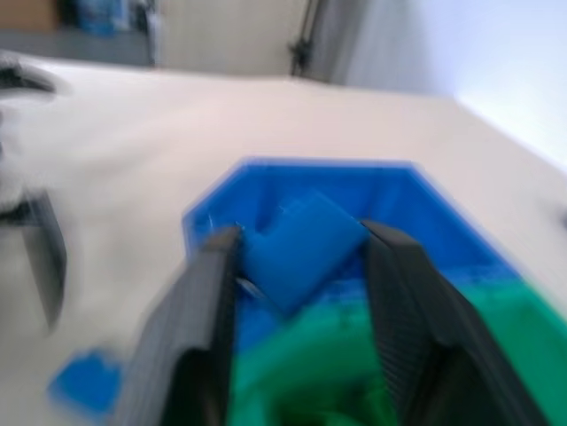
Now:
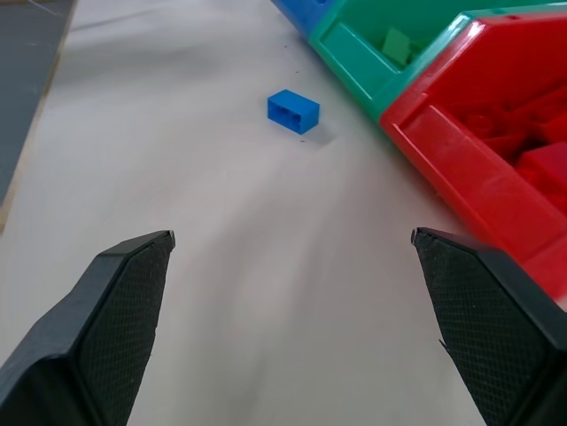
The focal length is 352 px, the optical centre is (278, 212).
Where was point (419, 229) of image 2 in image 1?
on the gripper
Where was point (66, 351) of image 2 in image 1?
on the gripper
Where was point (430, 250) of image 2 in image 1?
on the gripper
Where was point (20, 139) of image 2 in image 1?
out of view
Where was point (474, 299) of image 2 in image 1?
on the gripper
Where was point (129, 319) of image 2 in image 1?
on the gripper
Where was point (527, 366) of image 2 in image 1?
on the gripper
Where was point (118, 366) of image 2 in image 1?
on the gripper
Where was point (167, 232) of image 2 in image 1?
on the gripper
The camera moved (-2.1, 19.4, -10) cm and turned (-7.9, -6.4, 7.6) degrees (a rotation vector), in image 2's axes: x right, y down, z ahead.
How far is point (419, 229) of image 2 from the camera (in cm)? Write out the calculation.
In image 1: it moves with the camera, so can't triangulate
Depth ≈ 10.3 cm
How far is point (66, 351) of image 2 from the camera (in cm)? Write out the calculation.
In image 1: it moves with the camera, so can't triangulate
Depth ≈ 5.5 cm
